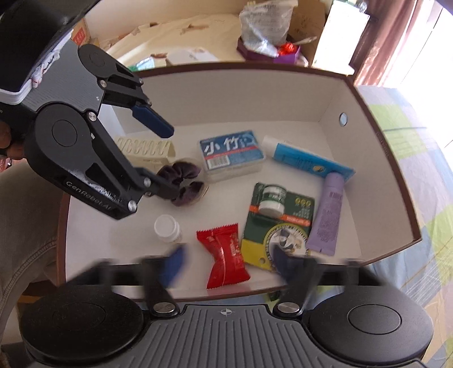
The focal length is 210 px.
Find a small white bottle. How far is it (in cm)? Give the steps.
Pixel: (167, 228)
Edge pixels: (153, 227), (180, 230)
Apparent size = sqrt((180 - 153)^2 + (230 - 227)^2) = 27 px
Real size: about 2.9 cm
Distance = focal length * real size / apparent size = 210 * 2.9 / 27 = 22.6 cm
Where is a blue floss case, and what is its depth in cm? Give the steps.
Pixel: (232, 154)
Edge pixels: (203, 161), (261, 149)
Apparent size = sqrt((261 - 203)^2 + (161 - 149)^2) = 59 px
Real size: about 7.6 cm
Distance = focal length * real size / apparent size = 210 * 7.6 / 59 = 27.1 cm
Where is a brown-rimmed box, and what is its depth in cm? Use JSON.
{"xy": [396, 175], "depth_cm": 18.0}
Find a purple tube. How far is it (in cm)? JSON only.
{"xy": [326, 215], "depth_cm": 25.3}
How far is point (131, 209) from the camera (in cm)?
12.8
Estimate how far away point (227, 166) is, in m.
0.259
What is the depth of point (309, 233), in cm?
25.9
